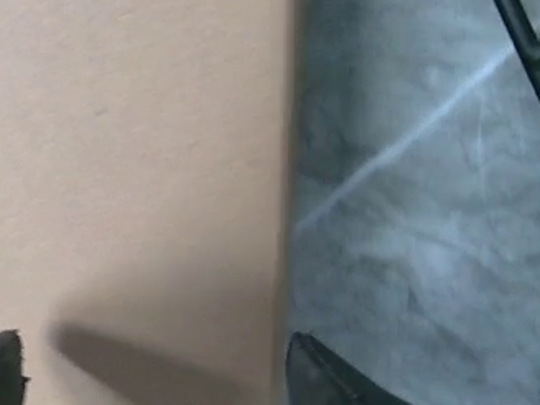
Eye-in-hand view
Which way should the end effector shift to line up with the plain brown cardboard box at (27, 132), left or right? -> left
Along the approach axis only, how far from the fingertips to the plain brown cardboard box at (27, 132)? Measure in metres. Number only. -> 0.029
